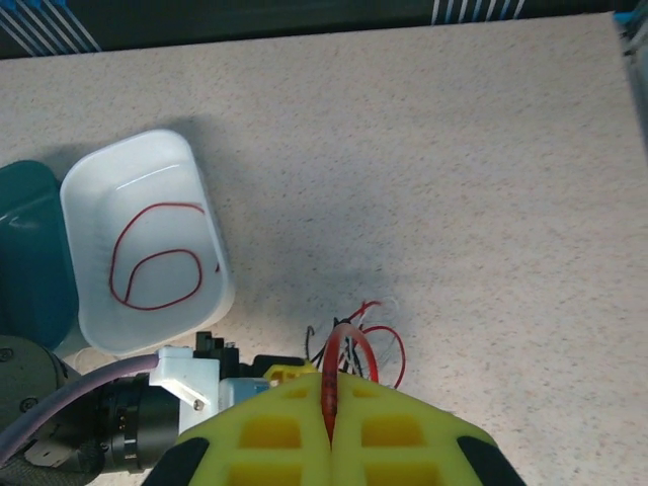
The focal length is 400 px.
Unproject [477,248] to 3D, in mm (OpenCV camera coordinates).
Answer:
(172, 2, 447)

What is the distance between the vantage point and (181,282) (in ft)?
1.548

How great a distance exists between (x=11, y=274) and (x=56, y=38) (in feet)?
1.161

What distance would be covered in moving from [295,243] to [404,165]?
165mm

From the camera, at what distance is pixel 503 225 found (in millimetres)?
452

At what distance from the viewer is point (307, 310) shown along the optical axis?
17.68 inches

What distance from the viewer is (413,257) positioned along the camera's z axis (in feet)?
1.485

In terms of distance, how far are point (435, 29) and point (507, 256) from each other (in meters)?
0.330

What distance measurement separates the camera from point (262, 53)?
56.3 centimetres

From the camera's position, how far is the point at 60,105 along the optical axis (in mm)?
578

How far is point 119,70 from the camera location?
1.919ft

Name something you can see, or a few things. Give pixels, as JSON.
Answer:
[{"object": "loose red wire", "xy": [157, 255]}, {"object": "white tub", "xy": [209, 228]}]

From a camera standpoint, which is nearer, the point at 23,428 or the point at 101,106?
the point at 23,428

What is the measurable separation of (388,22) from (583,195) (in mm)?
344

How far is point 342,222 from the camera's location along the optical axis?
475 millimetres

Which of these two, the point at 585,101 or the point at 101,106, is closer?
the point at 585,101

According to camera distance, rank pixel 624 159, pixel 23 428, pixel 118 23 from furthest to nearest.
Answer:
pixel 118 23, pixel 624 159, pixel 23 428

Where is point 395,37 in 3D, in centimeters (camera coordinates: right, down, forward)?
(9.7, -28.9, 54.5)
